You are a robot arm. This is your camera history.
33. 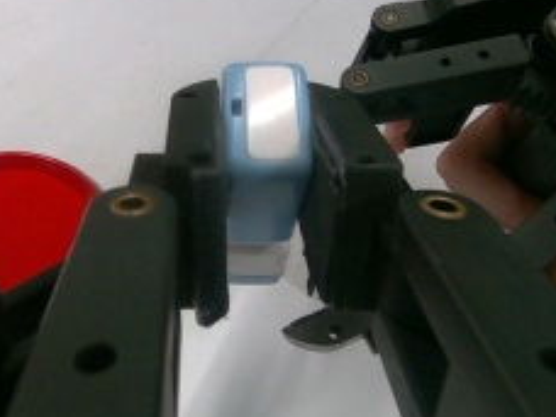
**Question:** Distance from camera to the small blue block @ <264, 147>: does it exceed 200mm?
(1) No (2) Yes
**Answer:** (1)

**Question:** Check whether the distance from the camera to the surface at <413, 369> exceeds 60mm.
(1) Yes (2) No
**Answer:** (1)

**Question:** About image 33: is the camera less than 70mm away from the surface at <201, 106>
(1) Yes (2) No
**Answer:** (2)

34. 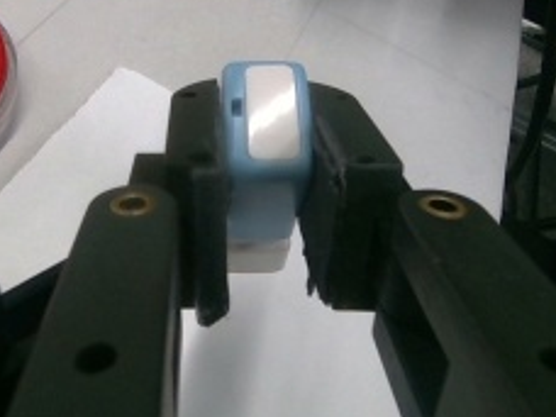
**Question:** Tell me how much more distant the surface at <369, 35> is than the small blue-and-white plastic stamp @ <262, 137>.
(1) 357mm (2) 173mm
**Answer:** (2)

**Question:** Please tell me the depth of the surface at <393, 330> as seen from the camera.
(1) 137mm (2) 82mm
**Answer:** (2)

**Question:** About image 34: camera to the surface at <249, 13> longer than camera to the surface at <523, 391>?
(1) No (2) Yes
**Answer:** (2)

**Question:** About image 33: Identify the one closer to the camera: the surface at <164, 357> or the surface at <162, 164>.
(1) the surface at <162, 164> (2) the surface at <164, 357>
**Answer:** (2)

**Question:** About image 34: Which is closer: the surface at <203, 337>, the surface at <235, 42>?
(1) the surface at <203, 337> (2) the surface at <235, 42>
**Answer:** (1)

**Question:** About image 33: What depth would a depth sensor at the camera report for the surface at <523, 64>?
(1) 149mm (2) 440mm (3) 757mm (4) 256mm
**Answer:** (1)

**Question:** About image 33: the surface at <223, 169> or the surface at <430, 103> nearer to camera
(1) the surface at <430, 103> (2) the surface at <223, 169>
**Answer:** (2)

